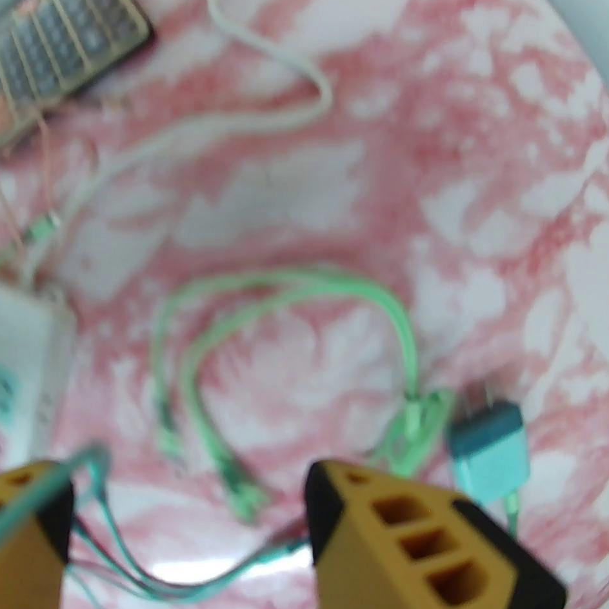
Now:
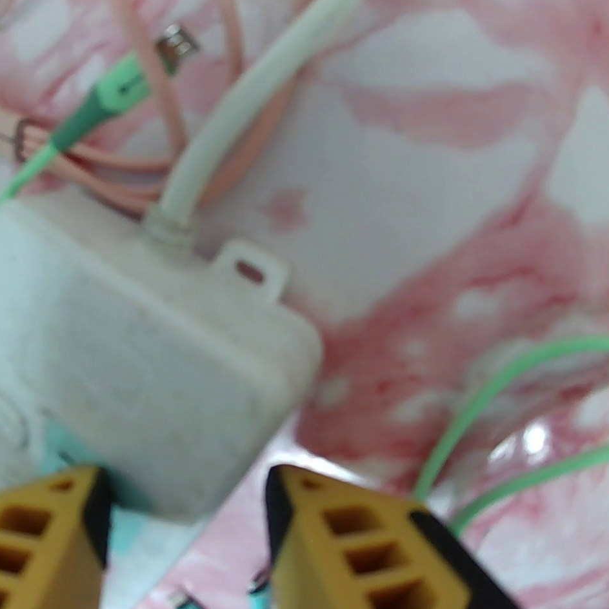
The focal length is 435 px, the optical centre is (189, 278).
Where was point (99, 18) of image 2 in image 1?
[28, 193]
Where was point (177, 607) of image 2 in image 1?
hidden
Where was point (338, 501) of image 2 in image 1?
on the gripper
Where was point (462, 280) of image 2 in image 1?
[144, 277]
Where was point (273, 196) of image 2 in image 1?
[83, 259]
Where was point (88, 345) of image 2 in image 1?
[17, 302]
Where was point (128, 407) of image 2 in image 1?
[28, 322]
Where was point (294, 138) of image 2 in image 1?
[89, 238]
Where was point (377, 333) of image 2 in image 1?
[117, 302]
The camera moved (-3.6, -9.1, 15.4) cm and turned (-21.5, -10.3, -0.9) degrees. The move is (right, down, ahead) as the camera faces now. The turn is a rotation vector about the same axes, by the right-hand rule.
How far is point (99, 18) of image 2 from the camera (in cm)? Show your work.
Match in image 1: (28, 193)
Lens distortion: too large to triangulate
Estimated depth ≈ 10.1 cm
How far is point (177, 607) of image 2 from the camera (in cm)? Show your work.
Match in image 1: hidden, so can't triangulate
Estimated depth ≈ 13.4 cm
